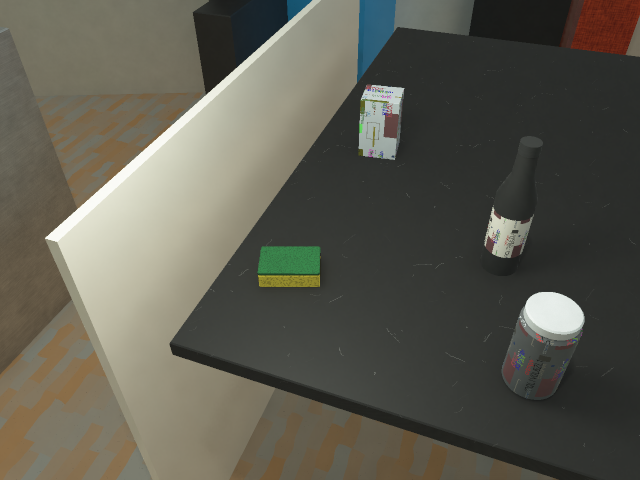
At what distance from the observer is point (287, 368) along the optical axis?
2.536 feet

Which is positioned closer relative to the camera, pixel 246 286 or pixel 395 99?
pixel 246 286

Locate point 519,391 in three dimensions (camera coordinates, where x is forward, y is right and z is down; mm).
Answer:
(725, 258, 196)

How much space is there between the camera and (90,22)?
10.048ft

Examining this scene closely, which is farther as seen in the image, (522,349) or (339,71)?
(339,71)

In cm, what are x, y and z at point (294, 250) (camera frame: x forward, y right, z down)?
(90.5, -4.1, 1.7)

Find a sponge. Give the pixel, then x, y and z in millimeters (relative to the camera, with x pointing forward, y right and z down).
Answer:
(289,267), at (876, -48, 43)

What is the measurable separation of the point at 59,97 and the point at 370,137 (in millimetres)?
2809

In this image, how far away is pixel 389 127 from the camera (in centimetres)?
111.2

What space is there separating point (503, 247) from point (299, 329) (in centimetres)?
33.7

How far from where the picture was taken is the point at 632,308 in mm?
847

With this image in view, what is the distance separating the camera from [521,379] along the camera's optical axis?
2.332ft

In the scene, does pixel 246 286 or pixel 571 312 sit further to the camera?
pixel 246 286

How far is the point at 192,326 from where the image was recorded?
2.728 feet

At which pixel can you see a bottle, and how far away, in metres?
[512,212], 0.819 metres

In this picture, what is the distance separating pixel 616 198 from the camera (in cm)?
105.1

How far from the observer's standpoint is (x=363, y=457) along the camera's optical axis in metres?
1.616

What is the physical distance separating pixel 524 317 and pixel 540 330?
0.028 m

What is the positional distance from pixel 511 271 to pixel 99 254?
633mm
